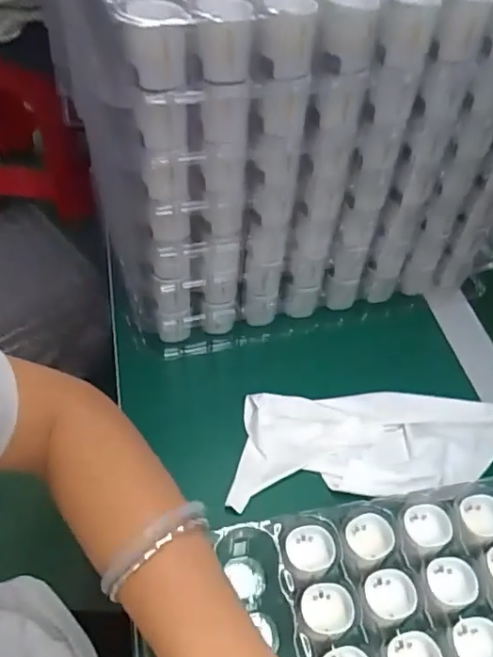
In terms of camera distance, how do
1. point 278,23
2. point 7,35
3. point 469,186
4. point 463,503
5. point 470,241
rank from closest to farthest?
point 278,23 < point 463,503 < point 469,186 < point 470,241 < point 7,35

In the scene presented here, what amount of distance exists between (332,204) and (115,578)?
1.055 ft

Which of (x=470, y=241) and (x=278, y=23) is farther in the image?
(x=470, y=241)

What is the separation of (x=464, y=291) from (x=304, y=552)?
0.330 meters

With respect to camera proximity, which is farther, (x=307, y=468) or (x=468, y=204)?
(x=468, y=204)

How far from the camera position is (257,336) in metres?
0.493

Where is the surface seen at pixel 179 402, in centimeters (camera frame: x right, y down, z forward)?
(-6.8, 7.5, 55.2)

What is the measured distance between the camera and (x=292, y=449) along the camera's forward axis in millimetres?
419

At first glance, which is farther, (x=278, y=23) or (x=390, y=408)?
(x=390, y=408)

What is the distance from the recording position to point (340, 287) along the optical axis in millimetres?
508

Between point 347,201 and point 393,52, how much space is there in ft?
0.364

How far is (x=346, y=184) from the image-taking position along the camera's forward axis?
0.433 m

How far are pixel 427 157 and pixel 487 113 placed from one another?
0.049m

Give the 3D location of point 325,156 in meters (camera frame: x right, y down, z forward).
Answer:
(0.055, -0.120, 0.405)

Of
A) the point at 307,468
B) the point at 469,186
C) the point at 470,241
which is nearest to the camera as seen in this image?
the point at 307,468

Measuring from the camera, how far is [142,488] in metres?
0.305

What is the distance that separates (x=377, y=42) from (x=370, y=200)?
112mm

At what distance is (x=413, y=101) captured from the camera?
0.400m

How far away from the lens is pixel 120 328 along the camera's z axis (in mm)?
533

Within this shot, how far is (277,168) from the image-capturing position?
0.388 metres

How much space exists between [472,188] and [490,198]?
0.088 ft

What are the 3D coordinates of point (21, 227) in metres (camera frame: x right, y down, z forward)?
(-0.522, -0.230, 1.300)

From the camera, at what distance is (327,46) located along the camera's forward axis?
0.360m
